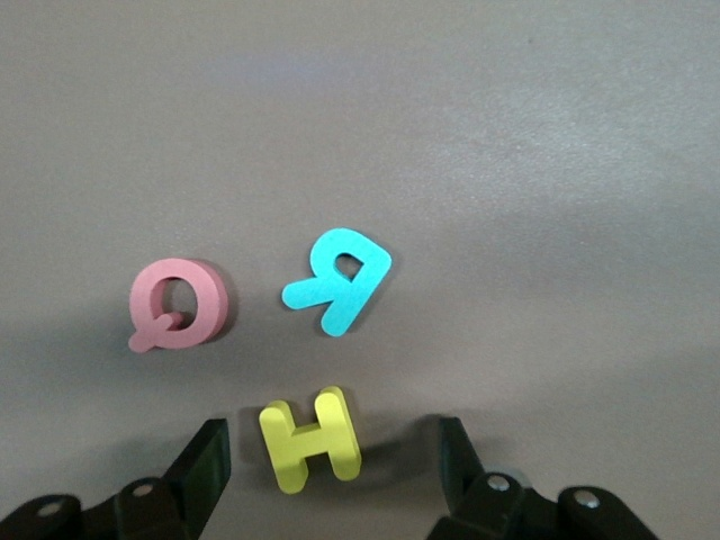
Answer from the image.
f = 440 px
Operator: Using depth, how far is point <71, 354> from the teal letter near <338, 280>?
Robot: ~10.6 centimeters
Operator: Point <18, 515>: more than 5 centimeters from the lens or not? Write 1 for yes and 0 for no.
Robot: 1
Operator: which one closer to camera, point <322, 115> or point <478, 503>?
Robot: point <478, 503>
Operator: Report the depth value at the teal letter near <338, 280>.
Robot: ~14.6 centimeters
